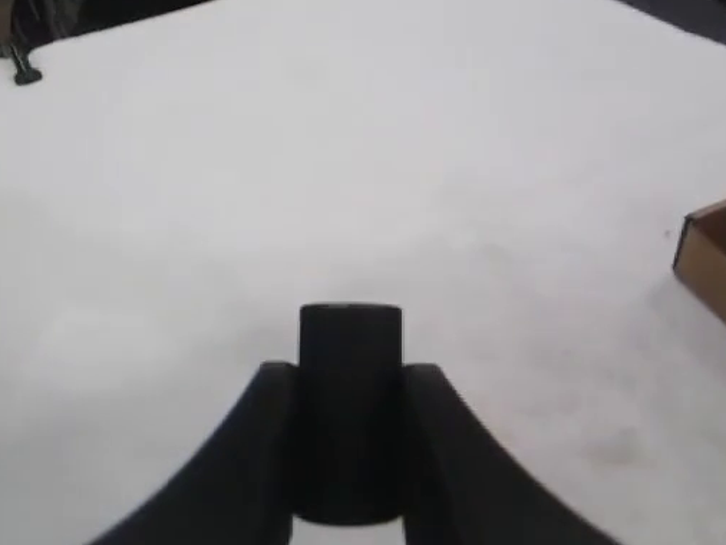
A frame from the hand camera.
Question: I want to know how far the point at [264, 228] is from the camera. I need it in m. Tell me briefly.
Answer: It's 0.435 metres away.

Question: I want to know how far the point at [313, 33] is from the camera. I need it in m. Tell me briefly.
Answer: It's 0.625 metres away.

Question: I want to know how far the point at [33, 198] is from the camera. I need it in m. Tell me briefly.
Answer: It's 0.472 metres away.

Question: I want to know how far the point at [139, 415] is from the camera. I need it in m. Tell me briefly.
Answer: It's 0.344 metres away.

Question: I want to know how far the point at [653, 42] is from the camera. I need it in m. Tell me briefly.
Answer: It's 0.574 metres away.

